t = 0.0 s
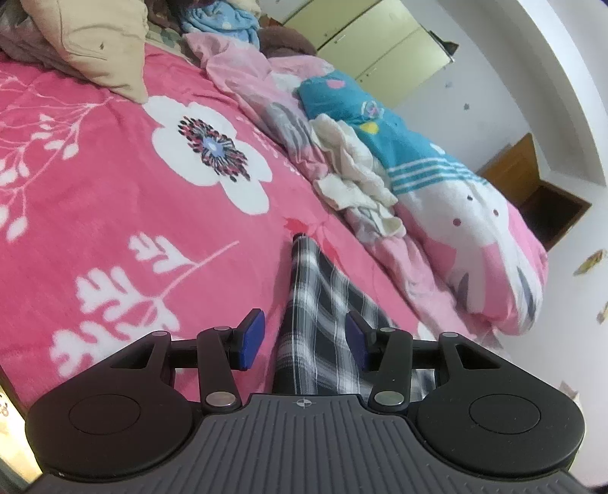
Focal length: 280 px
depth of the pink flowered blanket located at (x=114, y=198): 16.9 cm
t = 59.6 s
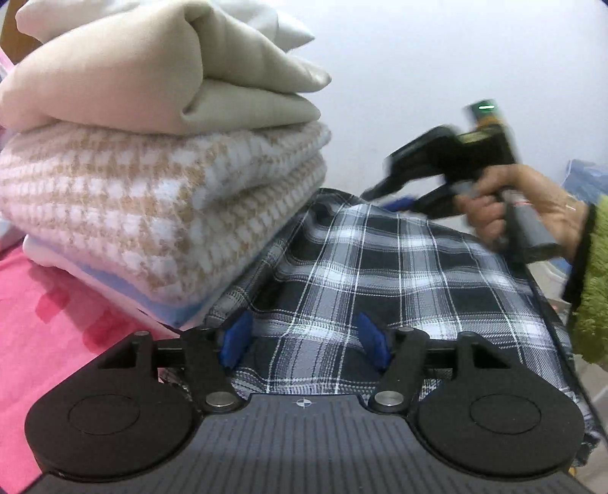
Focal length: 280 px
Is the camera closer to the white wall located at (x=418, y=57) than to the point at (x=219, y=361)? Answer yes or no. No
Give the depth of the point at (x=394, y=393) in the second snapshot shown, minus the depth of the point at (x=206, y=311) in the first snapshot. -12.2 cm
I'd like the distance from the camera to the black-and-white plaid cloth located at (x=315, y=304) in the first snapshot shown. 25.6 cm
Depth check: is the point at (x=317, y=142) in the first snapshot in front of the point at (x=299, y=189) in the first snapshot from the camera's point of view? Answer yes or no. No
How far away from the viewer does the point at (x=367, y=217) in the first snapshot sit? 61.2 cm
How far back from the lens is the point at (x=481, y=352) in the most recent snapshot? 7.4 cm
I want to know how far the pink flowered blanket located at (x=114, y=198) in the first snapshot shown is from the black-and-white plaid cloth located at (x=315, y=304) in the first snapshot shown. 19.2 cm
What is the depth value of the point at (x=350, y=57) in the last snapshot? 83.5 cm
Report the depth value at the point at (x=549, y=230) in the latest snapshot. 17.5 cm
